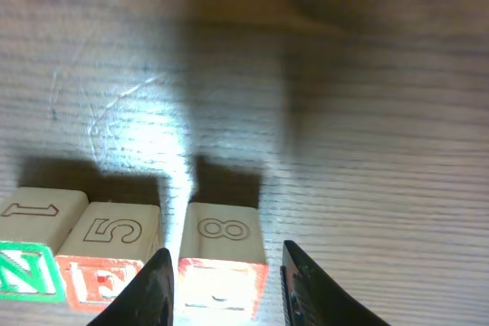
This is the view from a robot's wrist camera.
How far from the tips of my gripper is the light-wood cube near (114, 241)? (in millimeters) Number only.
38

